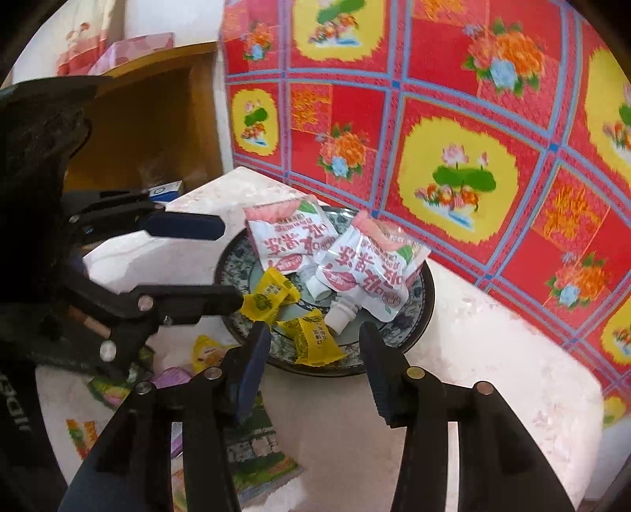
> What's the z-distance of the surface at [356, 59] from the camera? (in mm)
I'd say 169 mm.
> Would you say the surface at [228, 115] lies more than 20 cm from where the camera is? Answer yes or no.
yes
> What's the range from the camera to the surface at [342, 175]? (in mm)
It's 272 mm away.
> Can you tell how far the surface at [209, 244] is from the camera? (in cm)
Roughly 23.2 cm from the viewpoint.
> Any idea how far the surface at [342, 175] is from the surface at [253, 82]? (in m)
I get 0.199 m.
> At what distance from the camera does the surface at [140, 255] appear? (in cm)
Somewhere near 21.6 cm.
